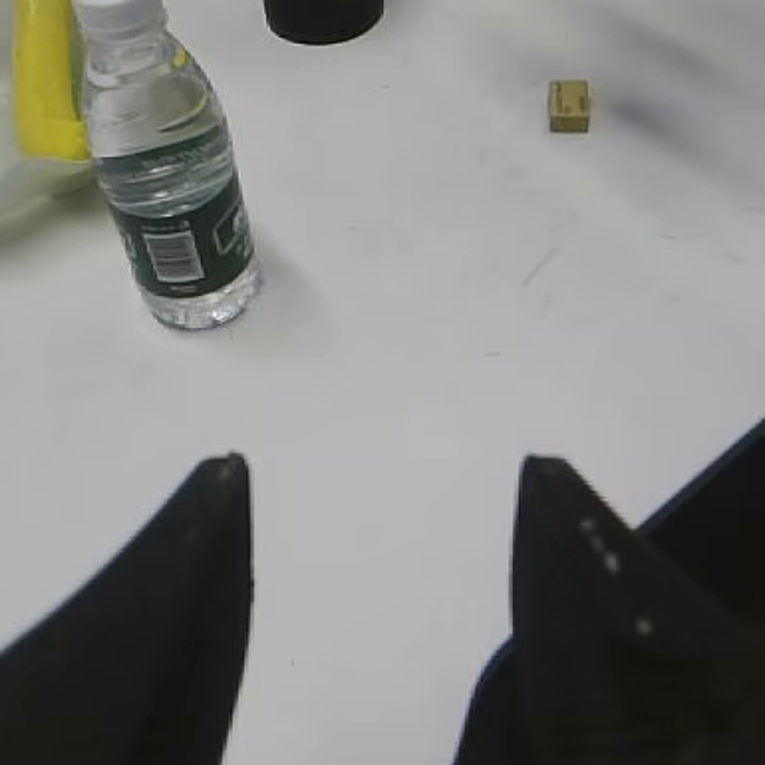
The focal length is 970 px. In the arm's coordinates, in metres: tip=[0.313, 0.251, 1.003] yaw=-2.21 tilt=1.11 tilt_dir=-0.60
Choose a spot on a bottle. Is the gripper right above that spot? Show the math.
Bottle: at (161, 150)
Going straight down, the gripper lands: below the picture
Gap right in the picture: about -0.093 m
Gap up in the picture: about 0.240 m
Picture right, in the arm's axes = (cos(yaw), sin(yaw)) = (cos(-2.21), sin(-2.21)) = (-0.597, -0.803)
Picture up, in the arm's axes = (-sin(yaw), cos(yaw)) = (0.803, -0.597)
Move = gap right * picture right + gap up * picture up = -0.093 * (-0.597, -0.803) + 0.240 * (0.803, -0.597) = (0.248, -0.069) m
Goal = tip + move = (0.313, 0.251) + (0.248, -0.069) = (0.561, 0.182) m
Length of the move = sqrt(0.248^2 + (-0.069)^2) = 0.257 m
Lined up (within 0.02 m)? 0.257 >= 0.02, so no
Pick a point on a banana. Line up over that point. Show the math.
Banana: at (46, 120)
Going straight down, the gripper lands: below the picture
Gap right in the picture: about -0.186 m
Gap up in the picture: about 0.353 m
Picture right, in the arm's axes = (cos(yaw), sin(yaw)) = (cos(-2.21), sin(-2.21)) = (-0.597, -0.803)
Picture up, in the arm's axes = (-sin(yaw), cos(yaw)) = (0.803, -0.597)
Move = gap right * picture right + gap up * picture up = -0.186 * (-0.597, -0.803) + 0.353 * (0.803, -0.597) = (0.395, -0.061) m
Goal = tip + move = (0.313, 0.251) + (0.395, -0.061) = (0.708, 0.190) m
Length of the move = sqrt(0.395^2 + (-0.061)^2) = 0.400 m
Lined up to begin with (within 0.02 m)? 0.400 >= 0.02, so no
